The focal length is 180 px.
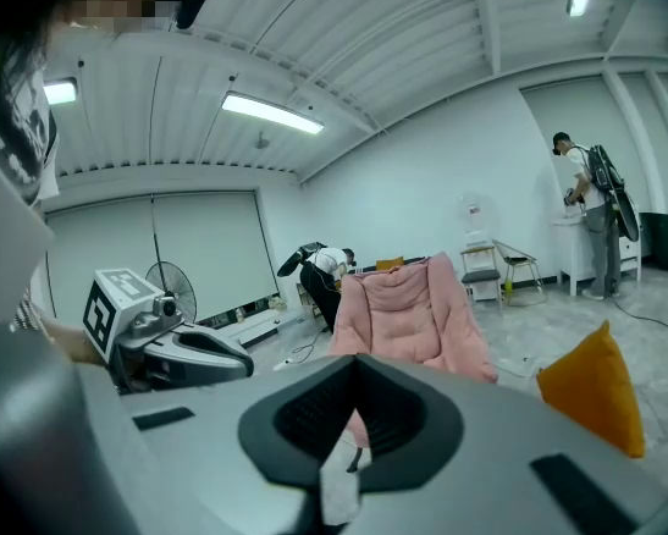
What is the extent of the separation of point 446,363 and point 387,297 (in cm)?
44.9

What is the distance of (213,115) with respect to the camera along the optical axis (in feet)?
4.936

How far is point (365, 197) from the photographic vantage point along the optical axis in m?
2.834

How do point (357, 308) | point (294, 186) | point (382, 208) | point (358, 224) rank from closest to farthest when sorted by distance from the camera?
point (357, 308) < point (382, 208) < point (358, 224) < point (294, 186)

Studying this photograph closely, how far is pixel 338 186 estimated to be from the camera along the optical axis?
123.56 inches

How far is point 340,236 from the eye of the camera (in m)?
3.371

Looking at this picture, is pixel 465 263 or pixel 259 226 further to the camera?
pixel 259 226

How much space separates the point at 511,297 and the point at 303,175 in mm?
4020

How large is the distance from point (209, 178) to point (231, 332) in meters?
2.330

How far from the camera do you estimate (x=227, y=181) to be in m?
2.630

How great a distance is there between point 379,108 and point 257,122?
5.469ft

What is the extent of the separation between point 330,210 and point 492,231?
105.36 inches

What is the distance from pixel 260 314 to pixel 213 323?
76.3cm

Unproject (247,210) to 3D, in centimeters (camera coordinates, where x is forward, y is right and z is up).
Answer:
(307.6, -155.7, 99.5)

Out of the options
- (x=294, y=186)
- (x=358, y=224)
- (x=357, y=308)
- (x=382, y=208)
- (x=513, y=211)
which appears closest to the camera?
(x=357, y=308)

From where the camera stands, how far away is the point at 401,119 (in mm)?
2015

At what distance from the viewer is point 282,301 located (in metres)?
3.113

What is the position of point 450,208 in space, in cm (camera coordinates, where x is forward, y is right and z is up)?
(202.7, 149.2, 77.2)

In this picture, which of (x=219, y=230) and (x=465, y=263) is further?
(x=219, y=230)

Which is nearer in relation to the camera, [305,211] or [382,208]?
[382,208]

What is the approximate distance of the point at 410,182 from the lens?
2.298 metres

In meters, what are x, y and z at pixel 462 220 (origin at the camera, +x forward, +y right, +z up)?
(1.947, 1.613, 0.596)

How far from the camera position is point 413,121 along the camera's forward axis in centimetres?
202.6
